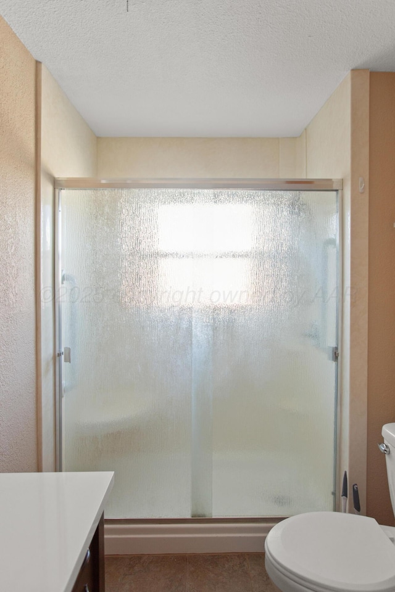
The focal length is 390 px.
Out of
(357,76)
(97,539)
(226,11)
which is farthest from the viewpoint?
(357,76)

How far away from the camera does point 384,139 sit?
1858mm

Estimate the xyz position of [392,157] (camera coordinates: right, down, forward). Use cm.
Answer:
(94, -67, 186)

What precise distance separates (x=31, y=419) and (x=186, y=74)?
1748 mm

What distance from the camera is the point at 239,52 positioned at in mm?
1667

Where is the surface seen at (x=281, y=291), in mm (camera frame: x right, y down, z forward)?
(423, -20, 1957)

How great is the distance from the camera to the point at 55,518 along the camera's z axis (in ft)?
2.70

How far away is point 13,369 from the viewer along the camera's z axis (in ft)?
5.09

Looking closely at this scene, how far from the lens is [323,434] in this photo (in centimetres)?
199

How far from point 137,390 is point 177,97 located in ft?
5.12

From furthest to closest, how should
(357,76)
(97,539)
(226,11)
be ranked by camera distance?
(357,76), (226,11), (97,539)

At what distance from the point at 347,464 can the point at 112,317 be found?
4.47ft

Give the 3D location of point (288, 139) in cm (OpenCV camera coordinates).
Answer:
(64, -111, 274)

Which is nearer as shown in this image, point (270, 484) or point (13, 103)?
point (13, 103)

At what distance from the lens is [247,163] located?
2.77m

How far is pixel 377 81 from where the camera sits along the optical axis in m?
1.85

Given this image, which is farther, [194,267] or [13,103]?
[194,267]

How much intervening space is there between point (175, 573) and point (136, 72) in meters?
2.36

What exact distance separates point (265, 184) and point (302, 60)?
552 millimetres

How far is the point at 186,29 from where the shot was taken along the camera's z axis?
4.95 ft

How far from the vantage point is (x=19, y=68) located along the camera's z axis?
1595 mm

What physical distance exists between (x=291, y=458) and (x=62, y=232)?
5.38 feet

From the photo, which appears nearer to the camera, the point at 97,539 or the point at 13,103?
the point at 97,539
